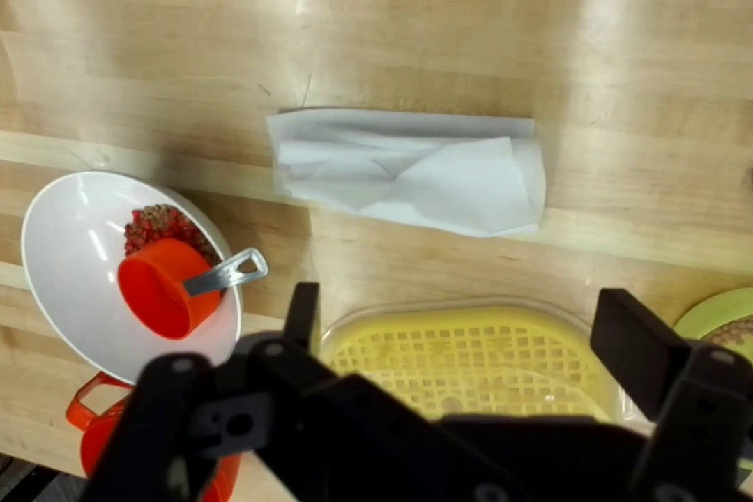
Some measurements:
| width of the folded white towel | 2.9 in |
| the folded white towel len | 7.4 in |
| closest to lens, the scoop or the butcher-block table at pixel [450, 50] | The butcher-block table |
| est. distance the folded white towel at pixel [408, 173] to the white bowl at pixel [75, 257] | 10.7 in |
